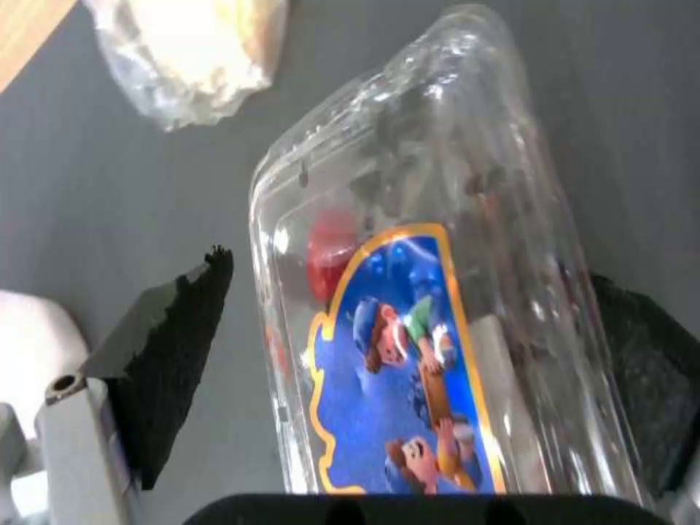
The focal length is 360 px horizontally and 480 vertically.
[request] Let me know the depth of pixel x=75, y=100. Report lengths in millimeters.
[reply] 270 mm.
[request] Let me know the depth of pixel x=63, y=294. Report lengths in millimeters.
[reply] 266 mm.
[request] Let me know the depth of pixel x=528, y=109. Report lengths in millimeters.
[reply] 125 mm.
